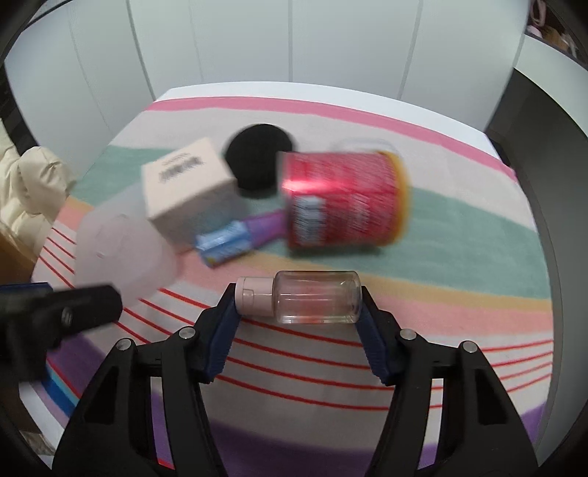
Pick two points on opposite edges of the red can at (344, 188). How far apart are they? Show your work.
Real size ~ 4.6 cm
Edges: (344, 153), (345, 244)
Apparent size = sqrt((345 - 344)**2 + (244 - 153)**2) = 91 px
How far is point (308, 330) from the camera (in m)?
0.12
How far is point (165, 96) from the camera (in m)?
0.28
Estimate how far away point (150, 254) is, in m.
0.14
